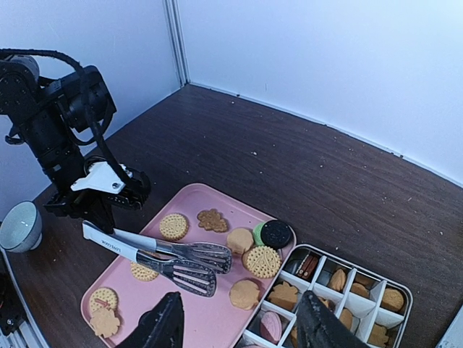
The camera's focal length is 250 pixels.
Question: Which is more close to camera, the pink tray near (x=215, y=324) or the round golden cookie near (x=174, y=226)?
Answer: The pink tray

